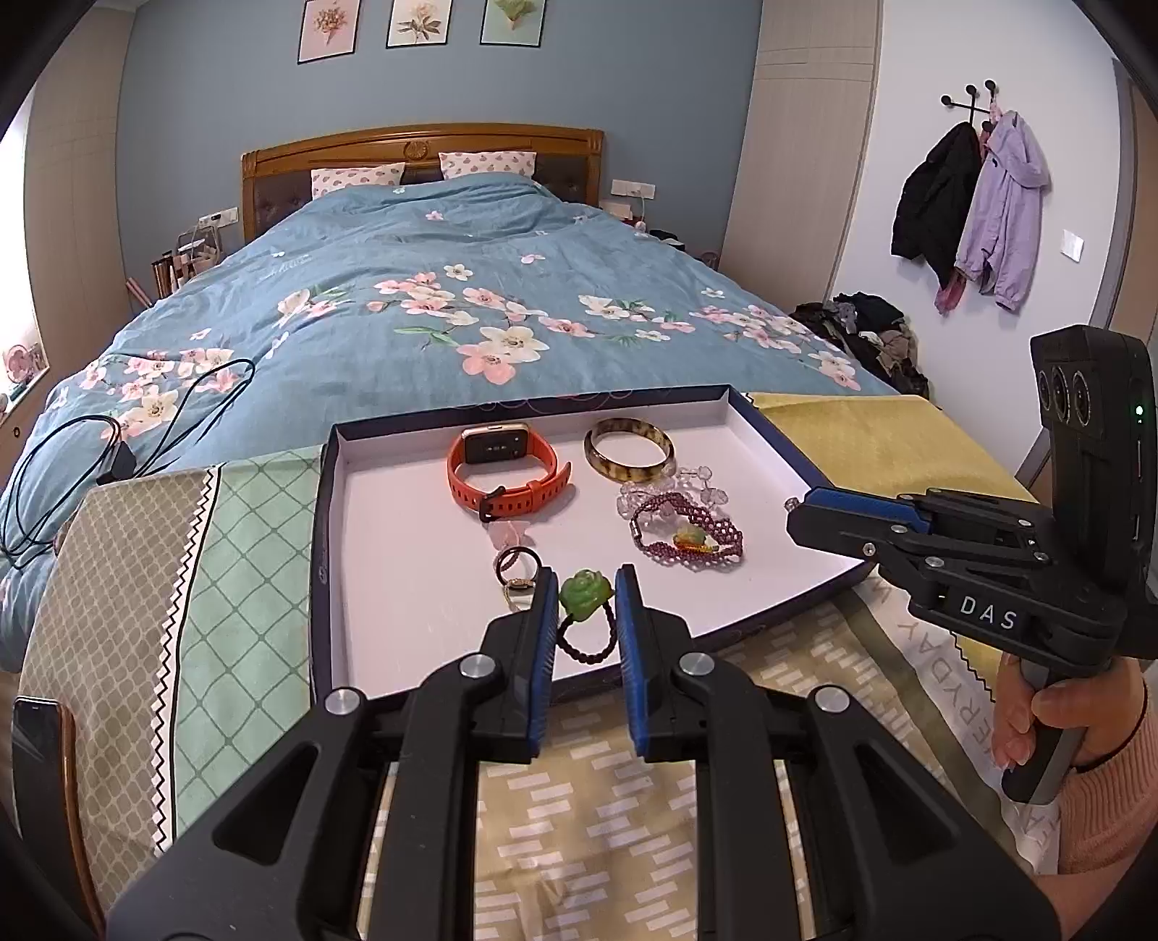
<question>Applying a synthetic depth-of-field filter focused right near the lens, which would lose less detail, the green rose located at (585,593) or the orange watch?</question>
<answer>the green rose</answer>
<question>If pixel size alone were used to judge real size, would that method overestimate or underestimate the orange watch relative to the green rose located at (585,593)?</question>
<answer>underestimate</answer>
